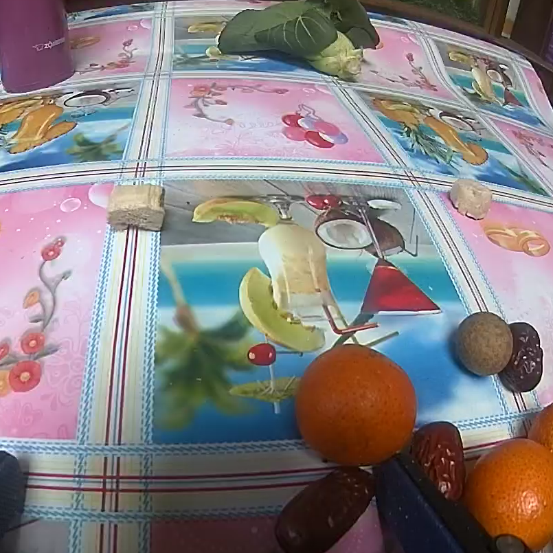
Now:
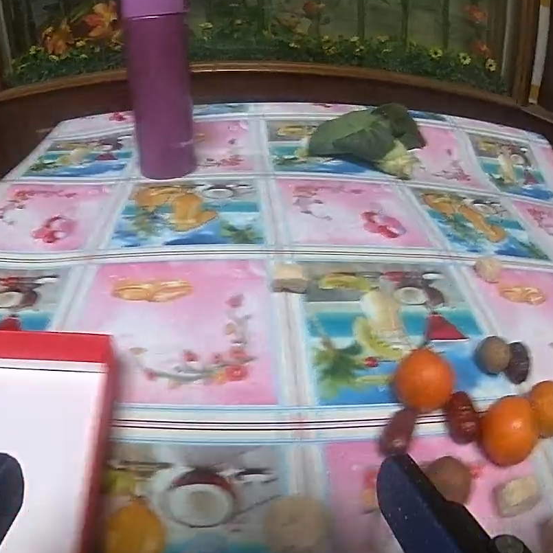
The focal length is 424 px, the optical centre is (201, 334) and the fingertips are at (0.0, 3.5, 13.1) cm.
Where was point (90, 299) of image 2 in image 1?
out of view
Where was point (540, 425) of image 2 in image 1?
out of view
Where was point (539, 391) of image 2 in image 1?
out of view
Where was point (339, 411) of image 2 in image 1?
[185, 456]
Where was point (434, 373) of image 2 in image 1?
[378, 394]
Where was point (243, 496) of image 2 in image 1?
out of view
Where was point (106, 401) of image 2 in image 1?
out of view
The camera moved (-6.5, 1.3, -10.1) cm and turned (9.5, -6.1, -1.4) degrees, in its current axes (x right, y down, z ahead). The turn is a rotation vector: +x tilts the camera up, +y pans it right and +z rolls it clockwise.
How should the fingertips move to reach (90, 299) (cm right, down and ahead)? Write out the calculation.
In image 1: out of view, so can't triangulate
Estimated depth ≈ 28.7 cm
Right of the camera ≈ -7.7 cm
Down from the camera ≈ -2.4 cm
Offset = (right, down, depth) - fingertips = (-7.7, -2.4, 28.7) - (0.0, 3.5, 13.1) = (-7.7, -5.9, 15.6) cm
Is that point where the fingertips would close? no
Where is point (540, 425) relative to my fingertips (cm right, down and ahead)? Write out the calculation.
In image 1: out of view, so can't triangulate
Estimated depth ≈ 17.3 cm
Right of the camera ≈ 18.6 cm
Down from the camera ≈ 5.0 cm
Offset = (right, down, depth) - fingertips = (18.6, 5.0, 17.3) - (0.0, 3.5, 13.1) = (18.6, 1.5, 4.2) cm
Is that point where the fingertips would close? no
